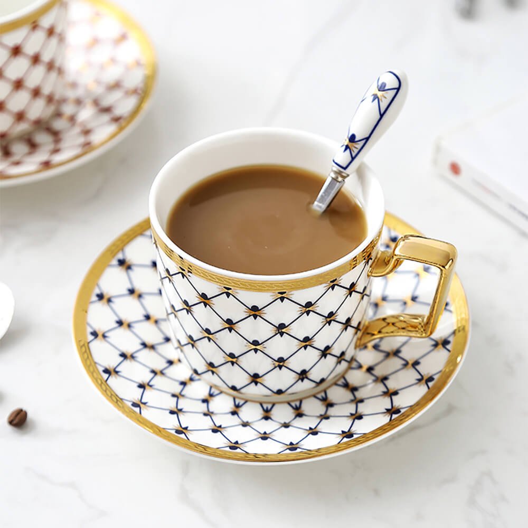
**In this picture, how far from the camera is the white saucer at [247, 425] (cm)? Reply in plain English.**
The white saucer at [247, 425] sits about 40.5 centimeters away.

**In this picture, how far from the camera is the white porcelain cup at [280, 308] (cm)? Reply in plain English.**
The white porcelain cup at [280, 308] sits about 37.9 centimeters away.

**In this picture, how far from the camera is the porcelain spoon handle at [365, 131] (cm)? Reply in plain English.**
The porcelain spoon handle at [365, 131] sits about 38.7 centimeters away.

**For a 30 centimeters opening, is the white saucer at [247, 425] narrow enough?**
Yep.

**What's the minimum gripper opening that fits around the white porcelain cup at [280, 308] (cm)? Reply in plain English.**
Probably around 9.6 centimeters.

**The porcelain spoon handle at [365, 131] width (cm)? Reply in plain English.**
Around 1.1 centimeters, I'd say.

